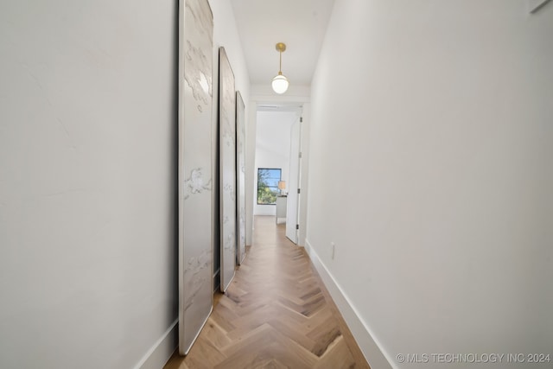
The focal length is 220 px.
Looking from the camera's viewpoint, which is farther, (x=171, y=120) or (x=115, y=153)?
(x=171, y=120)

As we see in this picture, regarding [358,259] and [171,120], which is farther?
[358,259]

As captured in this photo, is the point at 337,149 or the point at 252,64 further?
the point at 252,64

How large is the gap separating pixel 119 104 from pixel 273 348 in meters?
1.52

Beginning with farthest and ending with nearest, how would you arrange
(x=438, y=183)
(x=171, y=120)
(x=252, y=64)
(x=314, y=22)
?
(x=252, y=64) > (x=314, y=22) > (x=171, y=120) > (x=438, y=183)

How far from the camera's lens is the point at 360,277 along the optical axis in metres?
1.42

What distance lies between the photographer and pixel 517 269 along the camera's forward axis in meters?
0.54

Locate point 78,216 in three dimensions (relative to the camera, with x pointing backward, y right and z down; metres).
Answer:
(-0.66, -0.59, 0.10)

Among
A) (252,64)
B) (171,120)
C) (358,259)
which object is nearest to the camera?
(171,120)

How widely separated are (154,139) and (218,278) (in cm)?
160

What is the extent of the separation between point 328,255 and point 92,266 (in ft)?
6.38

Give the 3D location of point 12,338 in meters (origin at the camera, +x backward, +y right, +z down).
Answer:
(-0.51, -0.61, 0.35)

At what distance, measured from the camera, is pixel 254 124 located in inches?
156

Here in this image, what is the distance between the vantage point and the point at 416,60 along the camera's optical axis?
0.93 meters

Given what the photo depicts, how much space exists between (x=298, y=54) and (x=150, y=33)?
8.84 ft

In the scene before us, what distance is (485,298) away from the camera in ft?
1.99

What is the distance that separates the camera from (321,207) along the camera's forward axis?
2660 millimetres

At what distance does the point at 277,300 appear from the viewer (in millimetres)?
1968

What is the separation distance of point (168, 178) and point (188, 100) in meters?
0.47

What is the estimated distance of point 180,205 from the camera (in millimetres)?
1204

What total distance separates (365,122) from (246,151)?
2588 mm

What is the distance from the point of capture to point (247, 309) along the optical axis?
1.80 metres

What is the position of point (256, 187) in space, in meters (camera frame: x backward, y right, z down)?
(-8.31, -0.76, 0.10)
